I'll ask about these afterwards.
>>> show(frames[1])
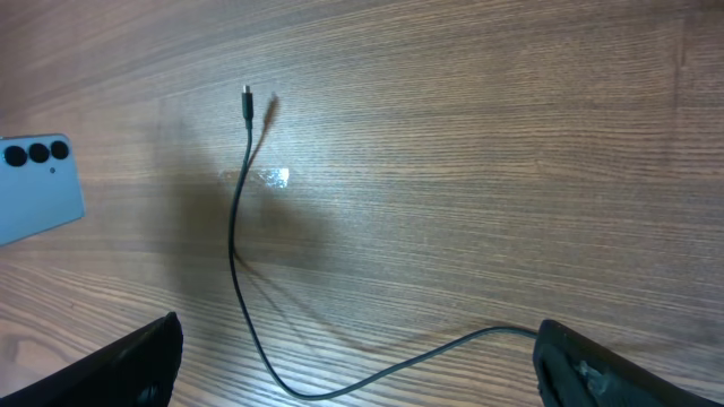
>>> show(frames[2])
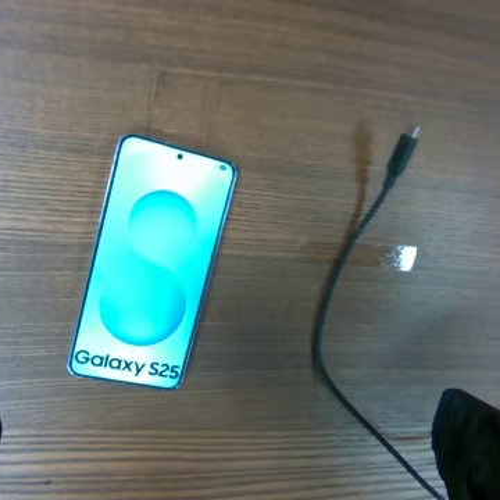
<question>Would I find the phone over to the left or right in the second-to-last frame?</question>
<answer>left</answer>
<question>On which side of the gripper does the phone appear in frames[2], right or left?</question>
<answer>left</answer>
